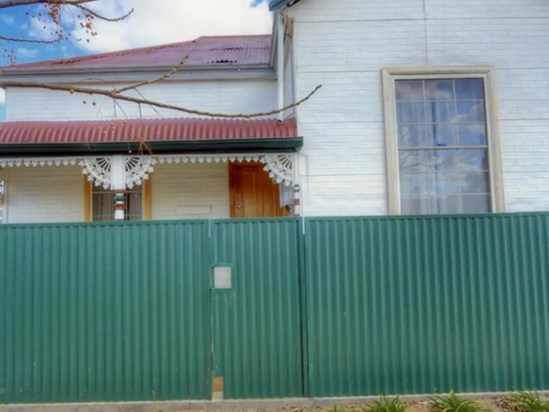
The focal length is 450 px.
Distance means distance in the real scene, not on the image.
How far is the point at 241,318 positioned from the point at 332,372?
3.64ft

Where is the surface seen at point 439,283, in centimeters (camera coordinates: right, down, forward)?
(177, 83, 492)

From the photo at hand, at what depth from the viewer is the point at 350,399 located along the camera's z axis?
4.70m

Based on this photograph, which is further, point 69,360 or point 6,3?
point 69,360

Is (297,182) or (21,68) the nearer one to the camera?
(297,182)

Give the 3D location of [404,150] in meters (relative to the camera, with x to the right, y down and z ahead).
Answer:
(1.93, -0.83, 6.78)

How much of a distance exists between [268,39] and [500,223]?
9313mm

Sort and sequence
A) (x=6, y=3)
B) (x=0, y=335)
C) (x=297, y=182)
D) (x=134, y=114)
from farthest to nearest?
(x=134, y=114) > (x=297, y=182) > (x=0, y=335) > (x=6, y=3)

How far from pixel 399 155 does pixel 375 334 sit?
2.97 m

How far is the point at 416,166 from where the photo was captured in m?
6.79

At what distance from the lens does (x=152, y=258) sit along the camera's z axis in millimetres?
4773

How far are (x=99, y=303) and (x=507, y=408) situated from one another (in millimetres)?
4298

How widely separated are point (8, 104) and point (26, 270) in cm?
600

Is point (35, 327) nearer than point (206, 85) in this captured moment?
Yes

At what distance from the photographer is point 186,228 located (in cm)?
483

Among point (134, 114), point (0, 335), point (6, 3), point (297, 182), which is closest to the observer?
point (6, 3)

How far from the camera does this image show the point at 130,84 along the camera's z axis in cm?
920

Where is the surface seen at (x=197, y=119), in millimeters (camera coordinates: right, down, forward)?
(-1345, -1503, 7835)

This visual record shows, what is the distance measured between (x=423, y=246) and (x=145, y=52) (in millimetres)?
8743

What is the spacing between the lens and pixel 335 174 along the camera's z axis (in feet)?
22.0

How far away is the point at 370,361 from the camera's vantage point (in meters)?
4.78

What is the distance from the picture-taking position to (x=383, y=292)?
4.87 m

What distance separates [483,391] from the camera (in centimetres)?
483
